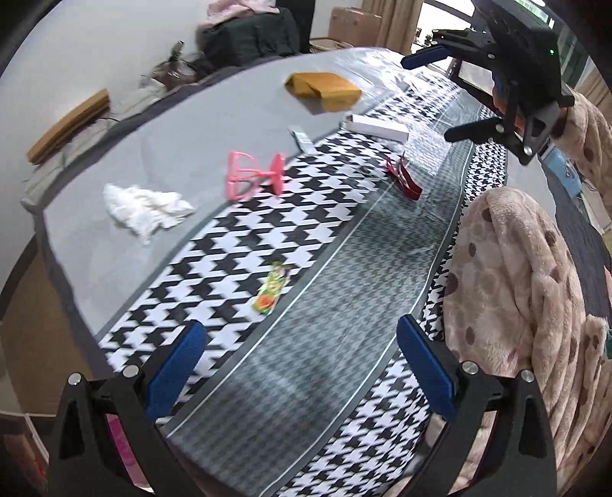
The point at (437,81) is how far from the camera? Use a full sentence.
The point at (437,81) has a depth from the camera of 25.1 inches.
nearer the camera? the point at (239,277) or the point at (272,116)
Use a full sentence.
For the point at (239,277) versus the point at (272,116), closer to the camera is the point at (239,277).
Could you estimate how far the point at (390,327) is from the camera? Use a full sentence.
The point at (390,327) appears at a camera distance of 8.7 inches.
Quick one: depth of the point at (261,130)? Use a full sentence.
From the look of it, the point at (261,130) is 12.9 inches from the camera.
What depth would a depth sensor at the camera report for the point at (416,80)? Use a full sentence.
Relative to the camera, the point at (416,80) sits at a depth of 22.6 inches.
